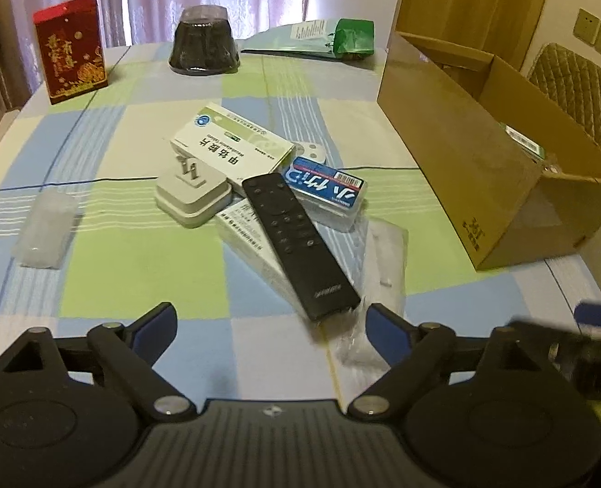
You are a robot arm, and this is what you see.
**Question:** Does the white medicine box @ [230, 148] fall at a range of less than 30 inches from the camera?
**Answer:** Yes

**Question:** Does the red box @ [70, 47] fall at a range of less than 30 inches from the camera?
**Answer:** Yes

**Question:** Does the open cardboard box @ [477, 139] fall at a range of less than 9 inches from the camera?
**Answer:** No

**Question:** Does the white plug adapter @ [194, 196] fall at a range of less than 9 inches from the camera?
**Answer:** No

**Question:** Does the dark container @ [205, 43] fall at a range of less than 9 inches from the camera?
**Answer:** No

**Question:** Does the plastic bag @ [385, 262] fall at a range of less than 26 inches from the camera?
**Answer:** Yes

